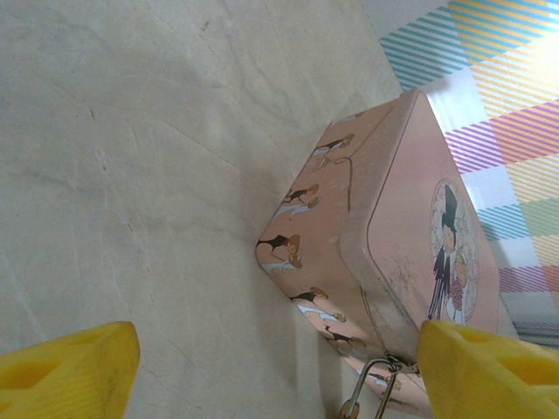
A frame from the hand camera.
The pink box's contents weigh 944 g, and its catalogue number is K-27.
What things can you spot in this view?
Pink tin, checked cloth, pale marbled surface, yellow gripper fingers
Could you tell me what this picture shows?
A pink box decorated with cartoon figures sits on a pale, scratched marbled surface beside a colourful checked fabric, with two yellow gripper tips at the bottom edge.
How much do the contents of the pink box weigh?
944 g
What's the range from the camera to the tin at (393, 227)?
About 8.1 inches.
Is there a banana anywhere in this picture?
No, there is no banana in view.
What's the camera's distance to the point at (371, 388)?
Depth: 12.4 inches.
How much distance separates the camera from the surface at (554, 142)?
Roughly 18.7 inches.
